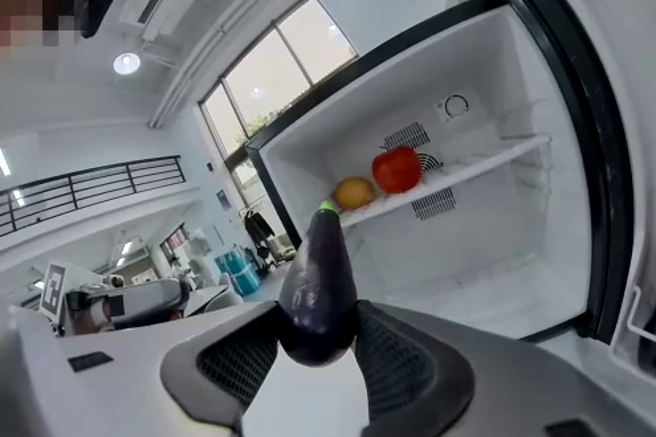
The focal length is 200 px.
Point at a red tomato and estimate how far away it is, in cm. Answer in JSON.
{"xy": [398, 172], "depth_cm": 28.5}
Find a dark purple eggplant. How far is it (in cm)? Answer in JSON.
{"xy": [318, 329], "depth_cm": 7.9}
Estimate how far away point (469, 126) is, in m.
0.314
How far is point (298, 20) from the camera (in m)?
2.855
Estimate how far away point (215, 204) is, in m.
4.019
